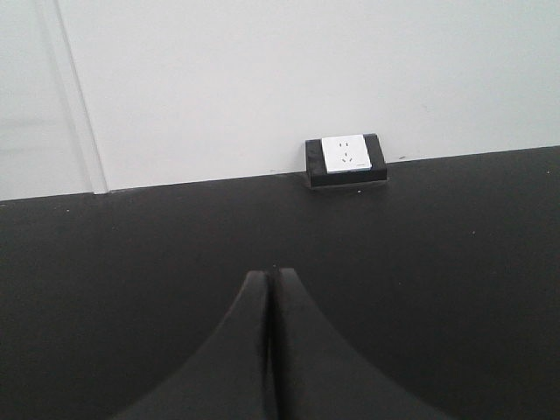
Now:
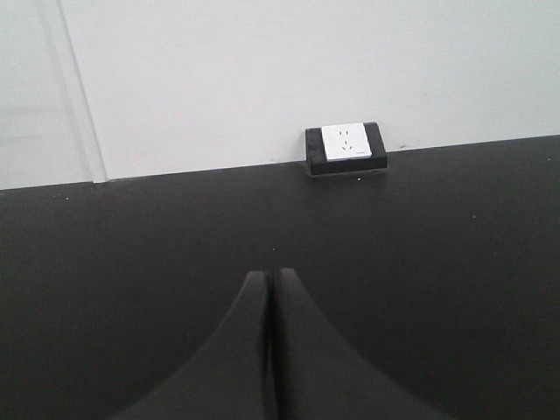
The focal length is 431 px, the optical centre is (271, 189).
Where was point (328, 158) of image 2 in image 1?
[328, 170]
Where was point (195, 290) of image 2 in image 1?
[195, 306]
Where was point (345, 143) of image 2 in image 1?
[345, 155]
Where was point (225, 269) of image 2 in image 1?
[225, 284]
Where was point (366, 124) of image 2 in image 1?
[366, 136]
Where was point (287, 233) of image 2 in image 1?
[287, 246]
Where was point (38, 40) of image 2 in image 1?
[40, 53]
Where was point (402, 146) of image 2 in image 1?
[402, 157]
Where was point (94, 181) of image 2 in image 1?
[95, 192]
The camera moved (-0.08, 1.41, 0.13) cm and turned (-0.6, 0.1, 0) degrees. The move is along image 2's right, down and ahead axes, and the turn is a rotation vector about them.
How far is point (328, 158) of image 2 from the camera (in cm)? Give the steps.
Match in image 1: (328, 170)
Lens distortion: small
Corrected for the turn = (328, 170) rotated by (0.6, -0.1, 0) degrees = (327, 165)
Disparity in y = 165 - 158 = 7 px, too small to triangulate
Depth ~ 82.8 cm
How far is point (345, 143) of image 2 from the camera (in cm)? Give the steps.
Match in image 1: (345, 155)
Lens distortion: small
Corrected for the turn = (345, 155) rotated by (0.6, -0.1, 0) degrees = (344, 150)
Disparity in y = 150 - 143 = 7 px, too small to triangulate
Depth ~ 84.5 cm
